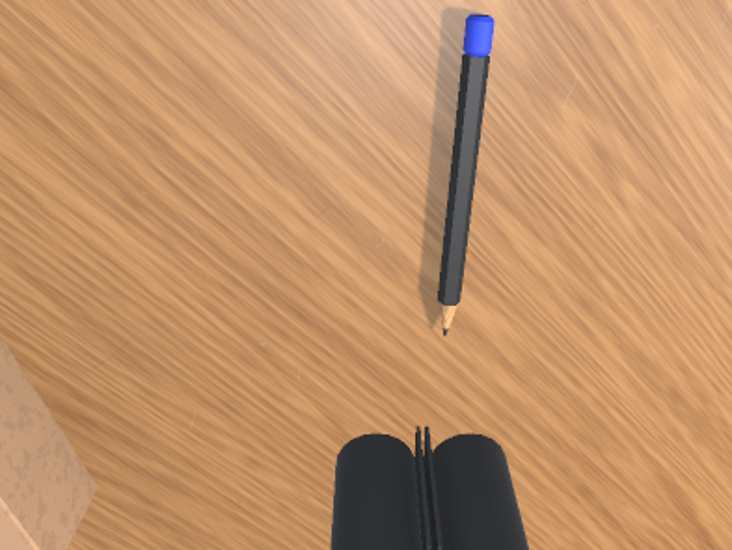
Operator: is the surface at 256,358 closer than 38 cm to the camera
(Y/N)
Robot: Y.
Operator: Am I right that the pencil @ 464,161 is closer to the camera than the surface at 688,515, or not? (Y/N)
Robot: Y.
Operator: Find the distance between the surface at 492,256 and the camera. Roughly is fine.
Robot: 21 cm.
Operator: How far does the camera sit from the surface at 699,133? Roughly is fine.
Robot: 19 cm.
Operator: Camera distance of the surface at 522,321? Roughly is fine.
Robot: 22 cm.
